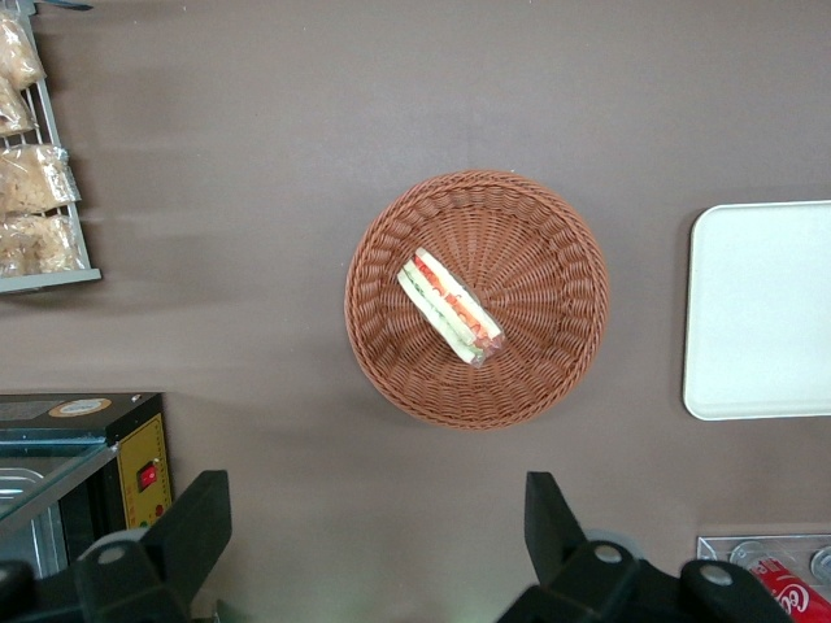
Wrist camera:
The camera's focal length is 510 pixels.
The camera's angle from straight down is 9°.
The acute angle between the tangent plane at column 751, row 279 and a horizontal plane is 0°.
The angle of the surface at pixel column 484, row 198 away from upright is 31°.
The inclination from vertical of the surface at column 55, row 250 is 81°.
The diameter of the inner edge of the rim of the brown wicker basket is 27 cm.
